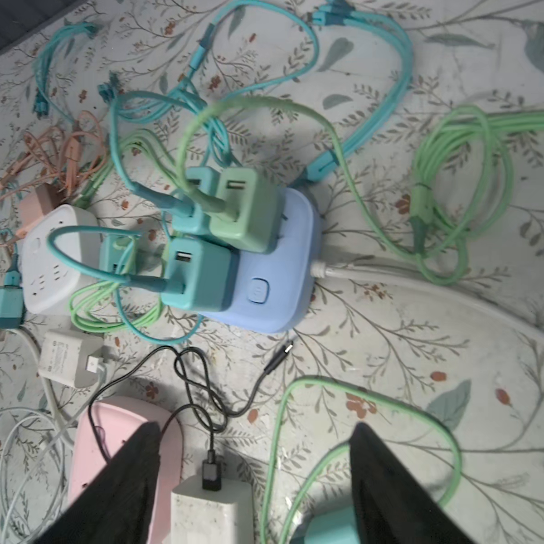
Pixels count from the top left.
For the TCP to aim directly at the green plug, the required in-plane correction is 0.4 centimetres left and 3.3 centimetres up.
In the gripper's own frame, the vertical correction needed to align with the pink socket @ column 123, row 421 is 12.9 centimetres down.
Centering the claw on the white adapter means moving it 2.7 centimetres left and 14.0 centimetres down.
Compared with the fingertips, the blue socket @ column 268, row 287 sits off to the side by 1.1 centimetres right.
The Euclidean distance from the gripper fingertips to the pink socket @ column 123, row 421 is 19.7 centimetres.
